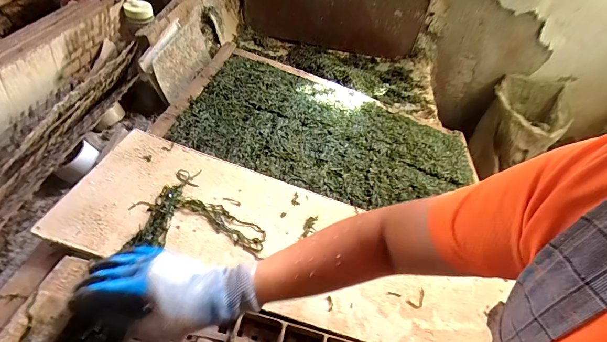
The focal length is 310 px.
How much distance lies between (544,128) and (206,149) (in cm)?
153.8

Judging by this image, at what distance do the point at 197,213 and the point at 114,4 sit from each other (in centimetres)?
61.9

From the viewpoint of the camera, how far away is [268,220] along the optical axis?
0.520 metres

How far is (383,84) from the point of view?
1254mm

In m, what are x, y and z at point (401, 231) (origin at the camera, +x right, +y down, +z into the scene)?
(0.108, 0.067, 0.341)

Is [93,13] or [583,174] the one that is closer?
[583,174]

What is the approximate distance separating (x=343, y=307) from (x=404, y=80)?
1114 millimetres

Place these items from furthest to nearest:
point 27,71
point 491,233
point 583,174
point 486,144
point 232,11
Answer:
point 486,144 > point 232,11 > point 27,71 > point 491,233 > point 583,174

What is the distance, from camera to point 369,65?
56.59 inches

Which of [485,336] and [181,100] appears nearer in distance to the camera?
[485,336]

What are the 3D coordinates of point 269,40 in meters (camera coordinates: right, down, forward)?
(-0.152, -0.590, 1.396)

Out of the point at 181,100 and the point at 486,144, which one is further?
the point at 486,144

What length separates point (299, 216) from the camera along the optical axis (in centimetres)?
54.4

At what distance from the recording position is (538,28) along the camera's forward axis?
4.310ft

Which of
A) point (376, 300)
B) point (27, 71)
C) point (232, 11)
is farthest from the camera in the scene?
point (232, 11)

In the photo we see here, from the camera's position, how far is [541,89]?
1.455m

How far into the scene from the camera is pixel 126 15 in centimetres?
77.6

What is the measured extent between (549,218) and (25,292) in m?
0.540

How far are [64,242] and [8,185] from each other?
0.581ft

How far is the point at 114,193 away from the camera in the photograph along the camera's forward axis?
0.465 metres

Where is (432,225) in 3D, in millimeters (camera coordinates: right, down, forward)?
(119, 50, 285)

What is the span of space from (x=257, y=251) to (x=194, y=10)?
85.0 centimetres

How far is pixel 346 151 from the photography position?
0.725 metres
